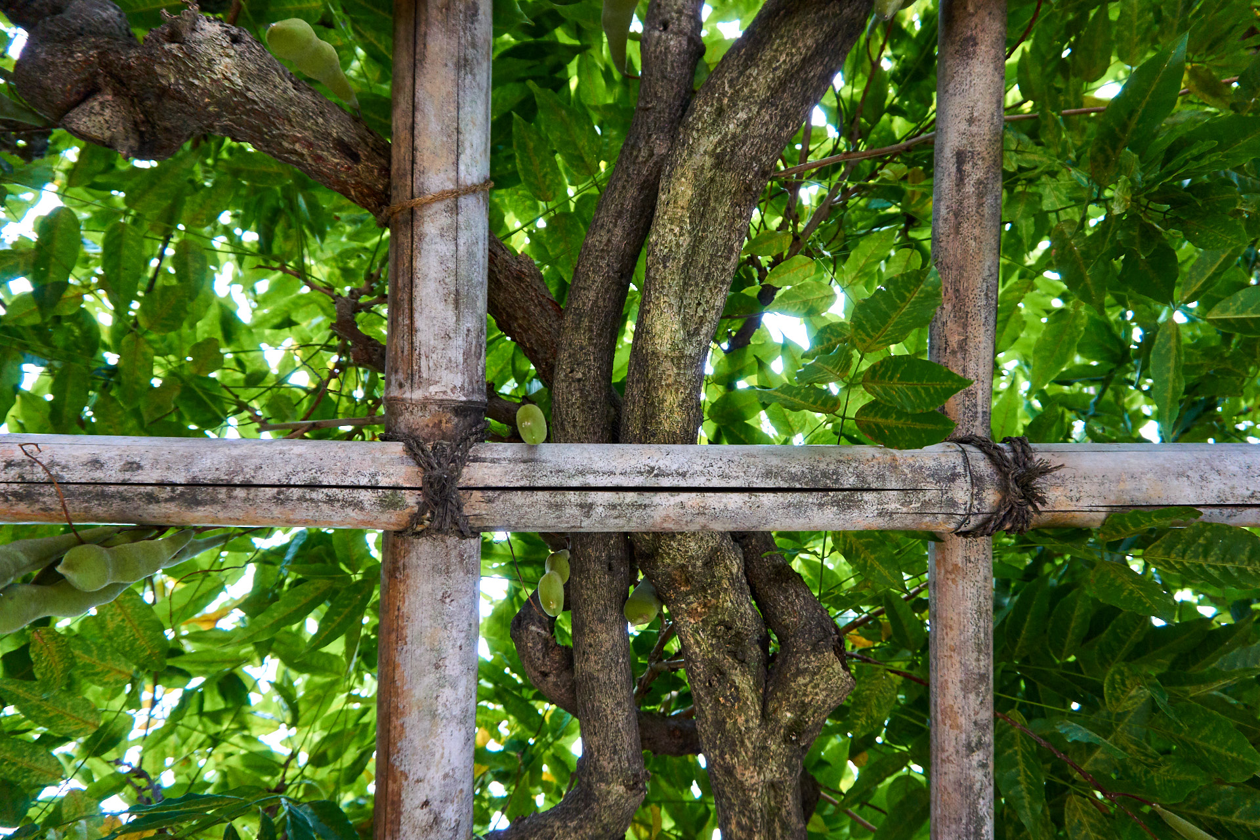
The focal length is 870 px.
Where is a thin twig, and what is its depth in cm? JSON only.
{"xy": [324, 423], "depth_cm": 58.0}
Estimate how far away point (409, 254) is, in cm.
51.0
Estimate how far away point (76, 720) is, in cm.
51.3
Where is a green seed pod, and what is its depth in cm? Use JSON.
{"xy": [119, 562], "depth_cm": 48.3}
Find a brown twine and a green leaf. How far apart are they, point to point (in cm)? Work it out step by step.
Brown twine: at (440, 482), depth ~ 47.8 cm
Green leaf: at (1138, 109), depth ~ 46.7 cm
Offset across the image ~ 42.9 cm
Depth offset = 47.8 - 46.7 = 1.1 cm
Straight-line distance = sqrt(offset across the image**2 + depth offset**2) = sqrt(42.9**2 + 1.1**2) = 42.9 cm
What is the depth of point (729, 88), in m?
0.502
